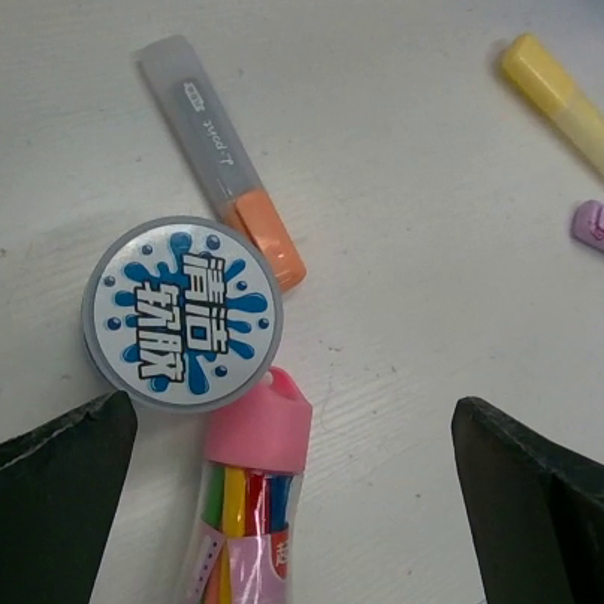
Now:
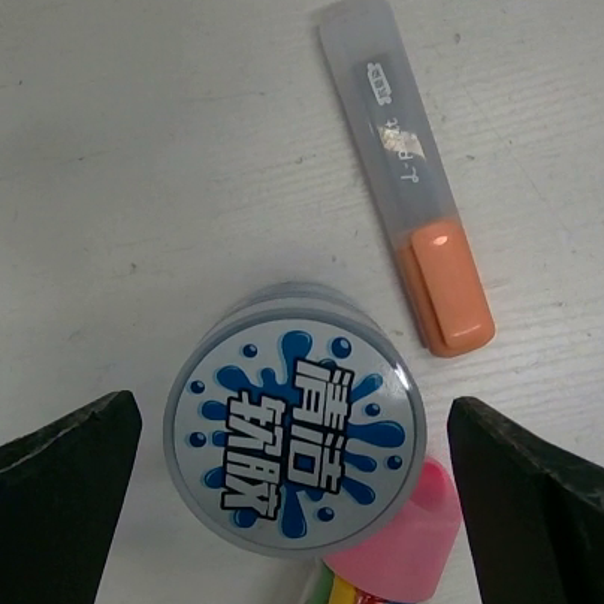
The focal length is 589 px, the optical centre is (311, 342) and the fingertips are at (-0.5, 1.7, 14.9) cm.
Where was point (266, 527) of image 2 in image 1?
[177, 388]
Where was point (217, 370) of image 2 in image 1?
[123, 266]
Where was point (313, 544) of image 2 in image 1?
[215, 397]
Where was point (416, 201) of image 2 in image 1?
[233, 178]
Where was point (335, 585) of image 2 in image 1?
[228, 474]
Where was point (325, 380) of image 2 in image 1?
[204, 267]
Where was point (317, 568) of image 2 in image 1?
[209, 472]
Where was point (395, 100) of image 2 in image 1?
[207, 108]
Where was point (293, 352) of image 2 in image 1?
[179, 248]
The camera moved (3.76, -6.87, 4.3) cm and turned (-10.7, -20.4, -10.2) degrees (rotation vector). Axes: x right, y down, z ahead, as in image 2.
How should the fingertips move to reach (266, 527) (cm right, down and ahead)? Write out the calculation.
In image 1: (177, 388)
Lens distortion: small
Without the rotation = (177, 388) rotated by (10.7, 20.4, 10.2) degrees = (393, 272)
Disparity in y = 272 − 527 = -255 px
Pixels from centre = 272 − 342 = -70 px
Depth = (focal length × move down − pixels from centre × move ahead) ÷ disparity = (589 × (-6.87) − (-70) × 4.3) ÷ (-255) = (-4046.43 − (-301)) ÷ (-255) = -3745.43 ÷ (-255) = 14.7 cm
Right of the camera = (x − centre x) × depth ÷ focal length = (266 − 311) × 14.7 ÷ 589 = -1.1 cm
Down from the camera = (y − centre y) × depth ÷ focal length = (527 − 342) × 14.7 ÷ 589 = 4.6 cm
From the fingertips = (right, down, depth) − fingertips = (-1.1, 4.6, 14.7) − (-0.5, 1.7, 14.9) = (-0.6, 2.9, -0.2) cm
If I closed now, would that point be between the fingertips? maybe
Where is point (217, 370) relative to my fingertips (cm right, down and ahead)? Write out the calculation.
In image 1: (123, 266)
Lens distortion: small
Without the rotation = (123, 266) rotated by (10.7, 20.4, 10.2) degrees = (361, 141)
Disparity in y = 141 − 370 = -229 px
Pixels from centre = 141 − 342 = -201 px
Depth = (focal length × move down − pixels from centre × move ahead) ÷ disparity = (589 × (-6.87) − (-201) × 4.3) ÷ (-229) = (-4046.43 − (-864.3)) ÷ (-229) = -3182.13 ÷ (-229) = 13.9 cm
Right of the camera = (x − centre x) × depth ÷ focal length = (217 − 311) × 13.9 ÷ 589 = -2.2 cm
Down from the camera = (y − centre y) × depth ÷ focal length = (370 − 342) × 13.9 ÷ 589 = 0.7 cm
From the fingertips = (right, down, depth) − fingertips = (-2.2, 0.7, 13.9) − (-0.5, 1.7, 14.9) = (-1.7, -1.0, -1.0) cm
If I closed now, would that point be between the fingertips? maybe
